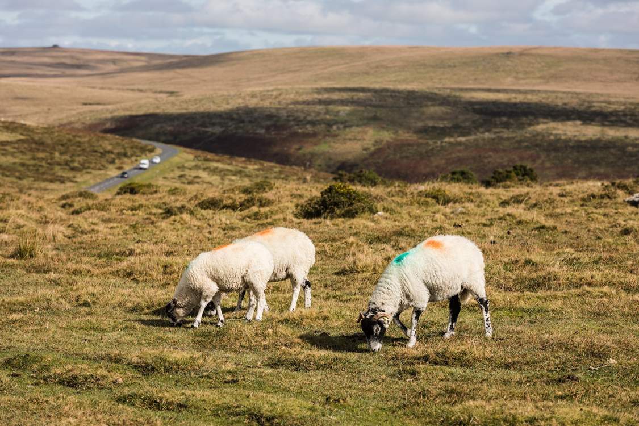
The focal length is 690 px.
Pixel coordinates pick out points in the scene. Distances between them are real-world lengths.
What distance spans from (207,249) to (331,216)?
6.84 metres

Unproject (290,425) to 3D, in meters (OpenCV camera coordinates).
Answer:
(-0.37, 2.71, 8.82)

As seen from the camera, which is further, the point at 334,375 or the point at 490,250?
the point at 490,250

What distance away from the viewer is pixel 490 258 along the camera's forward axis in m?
19.9

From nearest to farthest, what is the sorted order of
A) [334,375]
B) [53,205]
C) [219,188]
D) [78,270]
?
[334,375] < [78,270] < [53,205] < [219,188]

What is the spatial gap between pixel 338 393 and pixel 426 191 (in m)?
23.6

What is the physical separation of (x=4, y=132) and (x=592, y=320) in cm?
7792

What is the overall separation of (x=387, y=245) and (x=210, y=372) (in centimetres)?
1251

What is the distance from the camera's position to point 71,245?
24188mm

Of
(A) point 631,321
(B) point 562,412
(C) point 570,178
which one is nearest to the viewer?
(B) point 562,412

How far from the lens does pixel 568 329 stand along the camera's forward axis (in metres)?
13.1

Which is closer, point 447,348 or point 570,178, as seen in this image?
point 447,348

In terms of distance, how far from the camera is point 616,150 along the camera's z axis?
252 feet

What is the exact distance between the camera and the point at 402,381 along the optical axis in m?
10.6

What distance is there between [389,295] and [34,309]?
27.1 ft

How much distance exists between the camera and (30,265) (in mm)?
20312

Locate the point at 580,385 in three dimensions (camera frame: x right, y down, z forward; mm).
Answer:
(3779, 2493, 9992)

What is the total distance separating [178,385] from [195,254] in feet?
38.5

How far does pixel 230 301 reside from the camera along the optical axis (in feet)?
54.9

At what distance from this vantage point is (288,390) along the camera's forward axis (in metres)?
10.2

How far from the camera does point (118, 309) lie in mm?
15656

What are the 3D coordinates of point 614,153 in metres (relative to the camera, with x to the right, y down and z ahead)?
(32.17, -6.46, 75.25)

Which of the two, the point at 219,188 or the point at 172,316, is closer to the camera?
the point at 172,316
